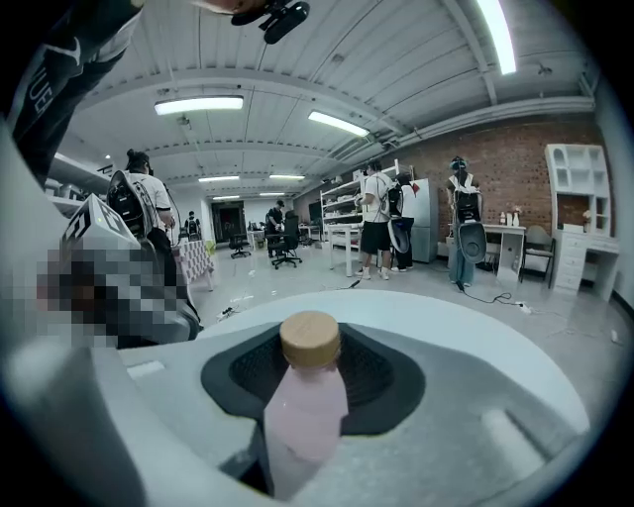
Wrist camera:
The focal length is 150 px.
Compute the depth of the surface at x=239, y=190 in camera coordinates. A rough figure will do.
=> About 523 centimeters from the camera.
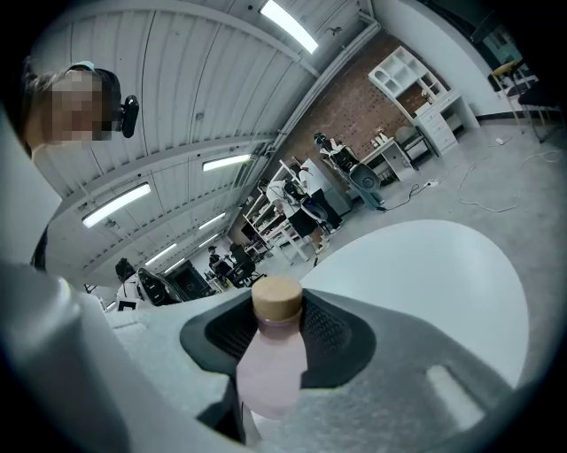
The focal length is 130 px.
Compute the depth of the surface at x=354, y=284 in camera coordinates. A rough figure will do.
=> About 28 centimeters from the camera.
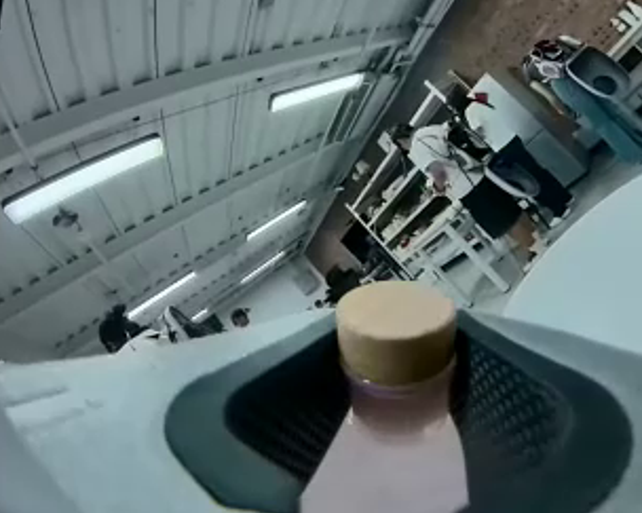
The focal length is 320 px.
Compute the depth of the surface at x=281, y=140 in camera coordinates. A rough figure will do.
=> About 421 centimeters from the camera.
